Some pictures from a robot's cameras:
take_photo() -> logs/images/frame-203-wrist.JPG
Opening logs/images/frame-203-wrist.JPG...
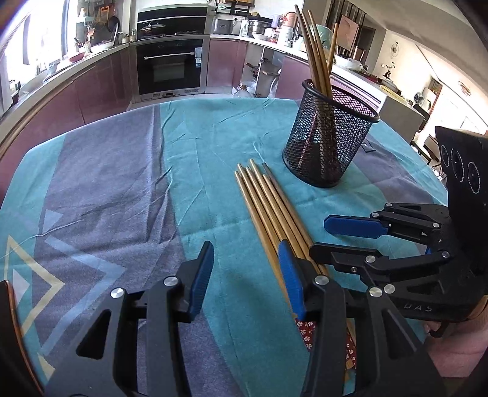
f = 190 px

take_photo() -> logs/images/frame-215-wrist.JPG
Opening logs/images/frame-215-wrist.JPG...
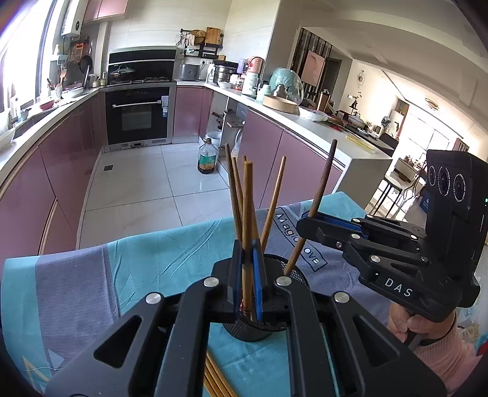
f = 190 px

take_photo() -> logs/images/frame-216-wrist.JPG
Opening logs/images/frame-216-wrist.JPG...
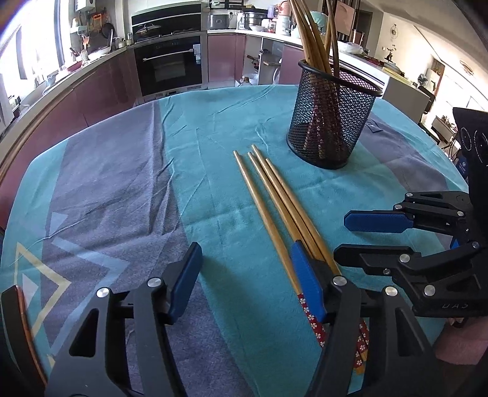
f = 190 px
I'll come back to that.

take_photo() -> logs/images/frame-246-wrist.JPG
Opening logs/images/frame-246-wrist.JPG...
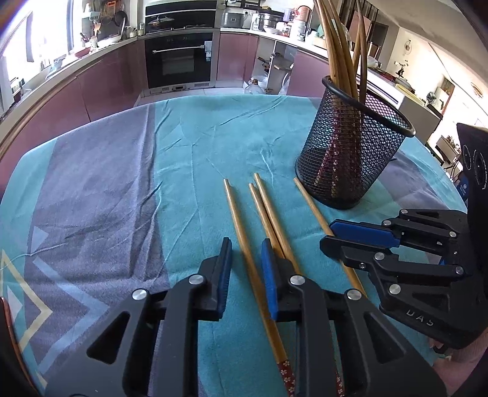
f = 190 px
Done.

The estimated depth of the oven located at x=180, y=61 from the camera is 158.4 cm.
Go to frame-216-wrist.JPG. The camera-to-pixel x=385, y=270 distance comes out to 8.0 cm.
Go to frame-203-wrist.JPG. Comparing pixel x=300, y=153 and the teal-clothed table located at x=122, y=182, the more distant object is pixel x=300, y=153.
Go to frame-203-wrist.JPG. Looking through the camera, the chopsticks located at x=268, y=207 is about 16.7 cm away.
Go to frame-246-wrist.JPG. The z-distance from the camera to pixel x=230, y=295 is 10.8 cm.
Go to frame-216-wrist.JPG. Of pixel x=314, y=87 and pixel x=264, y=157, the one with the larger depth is pixel x=264, y=157.
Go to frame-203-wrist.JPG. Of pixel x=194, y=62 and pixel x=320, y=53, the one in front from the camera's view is pixel x=320, y=53.
